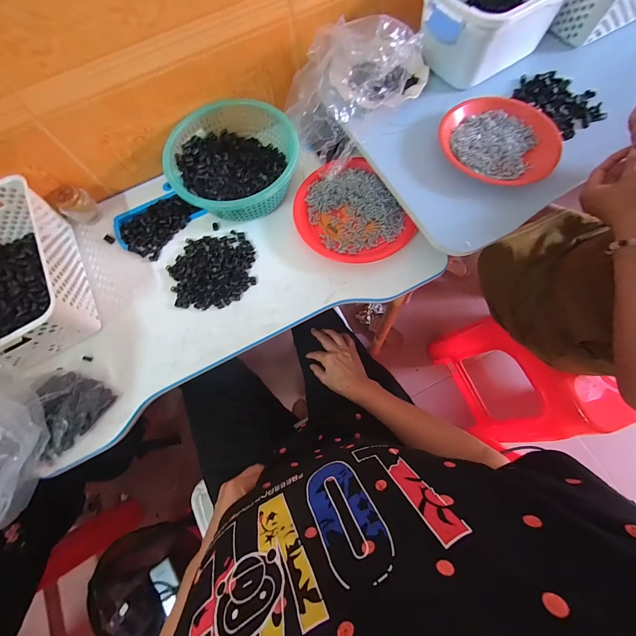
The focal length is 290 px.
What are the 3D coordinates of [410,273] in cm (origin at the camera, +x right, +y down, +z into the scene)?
(16.8, -8.0, 52.5)

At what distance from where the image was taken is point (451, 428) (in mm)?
419

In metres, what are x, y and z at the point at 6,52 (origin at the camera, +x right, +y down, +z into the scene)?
(-0.441, -0.376, 0.412)

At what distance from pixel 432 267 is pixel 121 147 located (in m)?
0.65

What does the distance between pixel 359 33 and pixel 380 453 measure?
0.66 m

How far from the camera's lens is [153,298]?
0.54m

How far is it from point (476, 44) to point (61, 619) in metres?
1.88

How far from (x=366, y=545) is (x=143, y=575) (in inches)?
29.99

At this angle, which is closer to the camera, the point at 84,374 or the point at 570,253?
the point at 84,374

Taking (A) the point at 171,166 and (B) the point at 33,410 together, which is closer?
(B) the point at 33,410

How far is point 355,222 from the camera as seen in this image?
0.56 m

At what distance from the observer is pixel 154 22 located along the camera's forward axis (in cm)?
45.6

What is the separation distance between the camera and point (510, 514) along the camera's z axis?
18.7cm

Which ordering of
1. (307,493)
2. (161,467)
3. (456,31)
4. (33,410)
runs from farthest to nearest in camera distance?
(161,467)
(456,31)
(33,410)
(307,493)

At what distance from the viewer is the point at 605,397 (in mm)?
588

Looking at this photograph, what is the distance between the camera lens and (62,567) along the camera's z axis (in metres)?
0.95

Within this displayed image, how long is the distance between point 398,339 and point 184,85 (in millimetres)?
948

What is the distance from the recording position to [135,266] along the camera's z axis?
56.5 centimetres

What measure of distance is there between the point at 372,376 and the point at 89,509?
3.798ft

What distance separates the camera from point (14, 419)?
376mm

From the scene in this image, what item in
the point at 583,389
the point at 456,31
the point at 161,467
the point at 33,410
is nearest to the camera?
the point at 33,410

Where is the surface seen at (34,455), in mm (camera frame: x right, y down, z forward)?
(-387, 187, 397)

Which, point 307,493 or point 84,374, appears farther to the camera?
point 84,374
